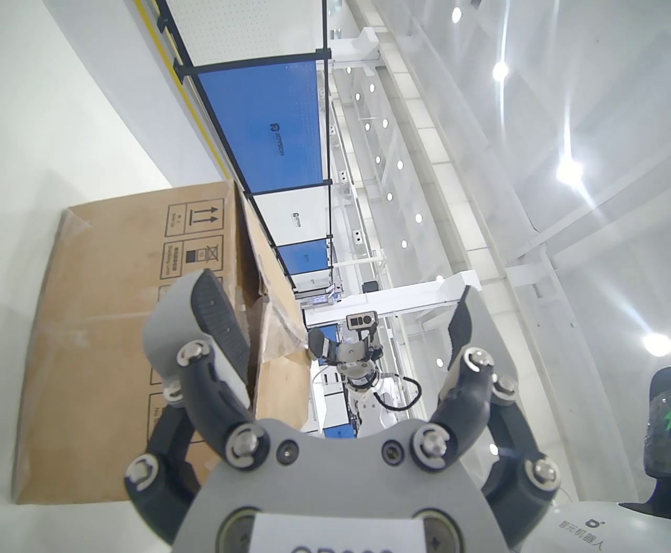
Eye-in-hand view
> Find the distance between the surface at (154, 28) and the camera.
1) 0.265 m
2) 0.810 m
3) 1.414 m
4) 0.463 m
3) 1.414 m
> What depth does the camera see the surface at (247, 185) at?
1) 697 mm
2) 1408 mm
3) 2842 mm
3) 2842 mm
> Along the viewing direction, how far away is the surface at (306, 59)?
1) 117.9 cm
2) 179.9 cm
2) 179.9 cm
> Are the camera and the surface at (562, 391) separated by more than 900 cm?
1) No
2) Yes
1) No
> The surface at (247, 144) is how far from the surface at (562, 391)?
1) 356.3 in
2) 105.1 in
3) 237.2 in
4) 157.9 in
3) 237.2 in
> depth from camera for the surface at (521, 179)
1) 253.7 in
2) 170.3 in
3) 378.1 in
2) 170.3 in
